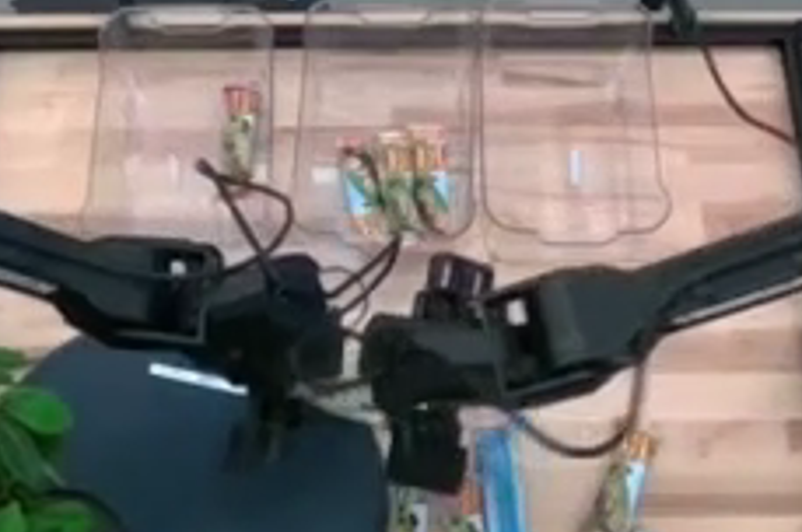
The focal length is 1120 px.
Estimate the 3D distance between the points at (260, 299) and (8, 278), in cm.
17.4
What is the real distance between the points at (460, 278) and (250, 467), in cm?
22.6
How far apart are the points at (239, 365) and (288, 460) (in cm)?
8.6
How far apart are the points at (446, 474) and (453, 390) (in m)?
0.136
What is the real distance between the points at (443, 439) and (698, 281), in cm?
26.1
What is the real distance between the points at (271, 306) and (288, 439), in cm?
15.1
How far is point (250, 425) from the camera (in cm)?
90.5
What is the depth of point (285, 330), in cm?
80.9
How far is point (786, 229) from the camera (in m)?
0.674
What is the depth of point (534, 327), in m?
0.731
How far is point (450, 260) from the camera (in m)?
0.884
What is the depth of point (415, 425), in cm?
87.1
